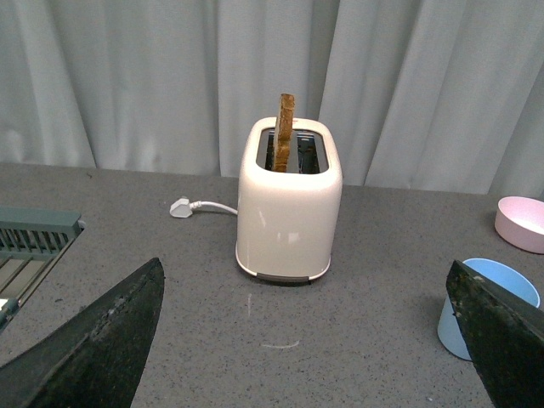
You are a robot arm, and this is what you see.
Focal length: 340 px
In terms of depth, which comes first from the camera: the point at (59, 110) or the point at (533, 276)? point at (533, 276)
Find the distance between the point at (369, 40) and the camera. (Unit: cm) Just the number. 57.8
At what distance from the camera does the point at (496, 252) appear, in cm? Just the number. 56.8
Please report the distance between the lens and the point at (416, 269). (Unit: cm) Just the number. 52.3
